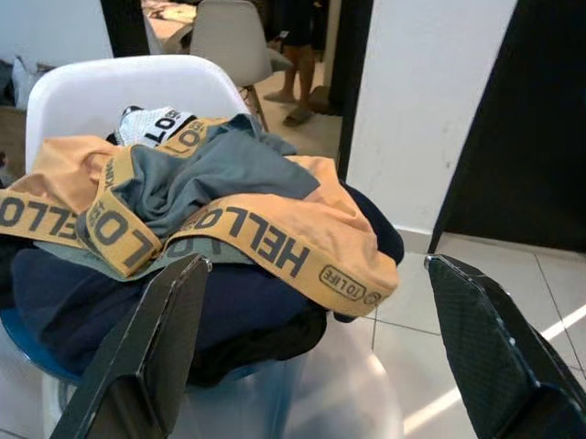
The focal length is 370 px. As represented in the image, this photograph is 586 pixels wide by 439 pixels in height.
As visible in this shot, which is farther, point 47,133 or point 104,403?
point 47,133

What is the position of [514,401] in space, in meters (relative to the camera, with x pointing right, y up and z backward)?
(0.040, -0.035, -0.068)

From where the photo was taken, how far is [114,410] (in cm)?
6.3

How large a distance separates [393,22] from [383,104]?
0.231 meters

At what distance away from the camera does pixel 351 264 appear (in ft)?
0.854

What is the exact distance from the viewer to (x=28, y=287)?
0.235m

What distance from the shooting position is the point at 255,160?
29.6 cm

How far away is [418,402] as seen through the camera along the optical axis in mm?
910

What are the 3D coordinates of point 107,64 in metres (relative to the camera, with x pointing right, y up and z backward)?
(-0.248, 0.199, -0.480)

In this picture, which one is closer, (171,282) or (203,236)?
(171,282)

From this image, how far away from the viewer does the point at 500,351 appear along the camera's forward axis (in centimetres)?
7.3

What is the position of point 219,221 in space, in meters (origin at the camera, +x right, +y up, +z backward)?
(-0.050, -0.003, -0.236)

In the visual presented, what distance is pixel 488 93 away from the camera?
40.90 inches

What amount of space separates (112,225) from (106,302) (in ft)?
0.163

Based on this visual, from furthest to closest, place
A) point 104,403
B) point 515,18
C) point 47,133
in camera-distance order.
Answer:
point 515,18
point 47,133
point 104,403

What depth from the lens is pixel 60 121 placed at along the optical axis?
0.432 meters

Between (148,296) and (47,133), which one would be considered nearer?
(148,296)

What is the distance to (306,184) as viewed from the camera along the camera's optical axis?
30.5cm

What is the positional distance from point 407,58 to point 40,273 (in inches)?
41.56

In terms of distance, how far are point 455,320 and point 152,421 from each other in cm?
7.4

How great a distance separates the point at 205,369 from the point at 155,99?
1.344 ft

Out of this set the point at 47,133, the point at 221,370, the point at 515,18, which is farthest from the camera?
the point at 515,18

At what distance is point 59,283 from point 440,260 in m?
0.236
